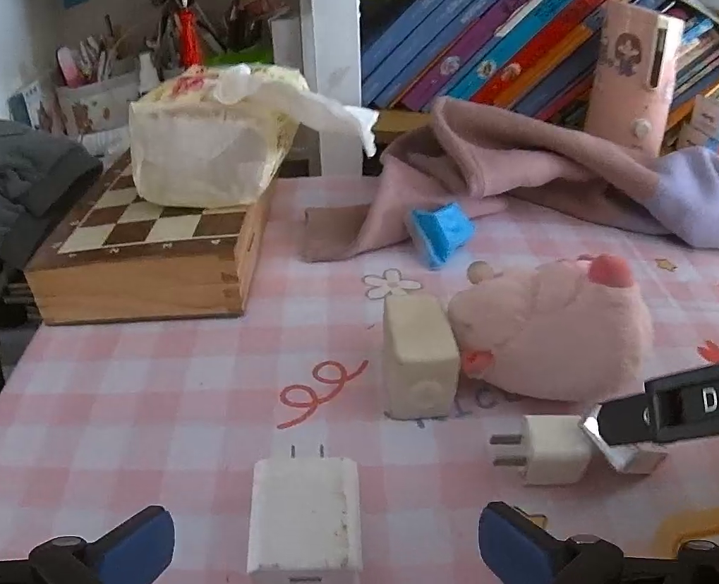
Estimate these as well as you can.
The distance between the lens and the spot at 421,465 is 23.6 centimetres.
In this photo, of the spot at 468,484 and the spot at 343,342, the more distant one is the spot at 343,342.
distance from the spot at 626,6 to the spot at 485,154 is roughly 23.6 centimetres
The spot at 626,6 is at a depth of 40.9 centimetres.
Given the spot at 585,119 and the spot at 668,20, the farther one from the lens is the spot at 585,119.
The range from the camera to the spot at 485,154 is 40.1 centimetres.
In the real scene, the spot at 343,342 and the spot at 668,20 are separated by 43.3 centimetres, point to point.
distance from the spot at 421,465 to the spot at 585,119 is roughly 47.7 centimetres
